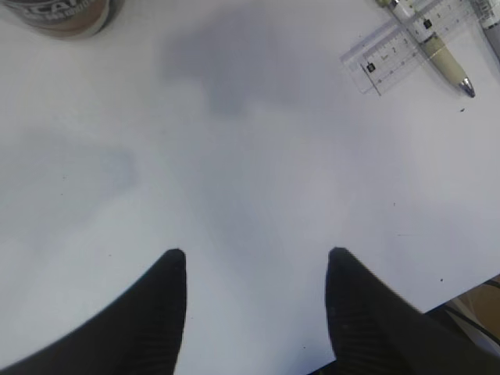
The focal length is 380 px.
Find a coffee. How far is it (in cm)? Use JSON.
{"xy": [61, 19], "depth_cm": 19.0}
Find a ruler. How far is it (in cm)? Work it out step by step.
Location: (386, 58)
Edges: (394, 19), (425, 60)
Size in pixels = √((425 - 394)² + (60 - 19)²) = 51 px
Physical size ≈ 3.6 cm
Depth = focal length · physical size / size in pixels = 380 · 3.6 / 51 = 26.8 cm
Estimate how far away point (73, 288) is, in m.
0.240
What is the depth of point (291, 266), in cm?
26.6
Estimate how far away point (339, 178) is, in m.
0.267
